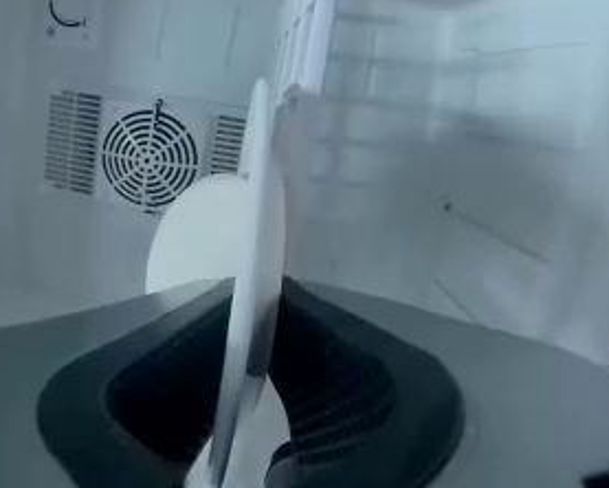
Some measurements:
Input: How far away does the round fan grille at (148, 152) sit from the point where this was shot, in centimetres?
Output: 24.3 centimetres
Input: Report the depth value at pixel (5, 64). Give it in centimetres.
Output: 17.3 centimetres
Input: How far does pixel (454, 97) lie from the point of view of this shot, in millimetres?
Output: 261 millimetres
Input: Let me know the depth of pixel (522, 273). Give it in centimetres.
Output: 21.2 centimetres
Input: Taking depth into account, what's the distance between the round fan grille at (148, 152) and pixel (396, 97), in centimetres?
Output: 21.7 centimetres
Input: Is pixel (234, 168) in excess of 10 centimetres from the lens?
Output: yes
